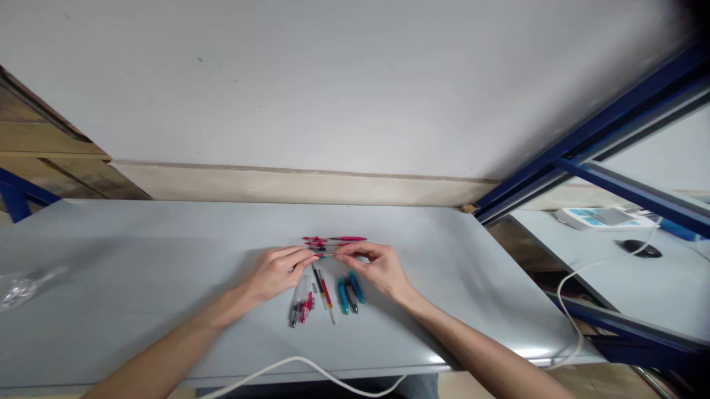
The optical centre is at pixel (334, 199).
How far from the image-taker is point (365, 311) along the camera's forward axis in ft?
0.947

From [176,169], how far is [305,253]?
404 millimetres

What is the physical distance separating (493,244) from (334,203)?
41.8 cm

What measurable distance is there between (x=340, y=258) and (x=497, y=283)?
18.18 inches

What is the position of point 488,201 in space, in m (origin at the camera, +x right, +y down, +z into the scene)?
(0.412, 0.008, 0.471)

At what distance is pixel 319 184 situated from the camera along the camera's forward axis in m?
0.439

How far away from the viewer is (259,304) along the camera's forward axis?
10.16 inches

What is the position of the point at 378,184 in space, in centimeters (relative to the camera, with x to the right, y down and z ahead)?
(10.9, -4.7, 44.4)

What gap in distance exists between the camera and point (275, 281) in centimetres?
25.7

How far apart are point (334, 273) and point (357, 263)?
90 mm

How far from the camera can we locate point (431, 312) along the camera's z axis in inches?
9.22

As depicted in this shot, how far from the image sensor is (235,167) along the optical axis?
0.421m

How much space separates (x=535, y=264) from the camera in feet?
3.179

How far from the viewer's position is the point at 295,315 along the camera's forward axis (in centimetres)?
27.8

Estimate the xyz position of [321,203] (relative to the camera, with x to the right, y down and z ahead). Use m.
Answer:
(-0.036, 0.016, 0.487)

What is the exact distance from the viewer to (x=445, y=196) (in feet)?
1.559

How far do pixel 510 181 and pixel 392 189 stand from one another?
27.3 centimetres
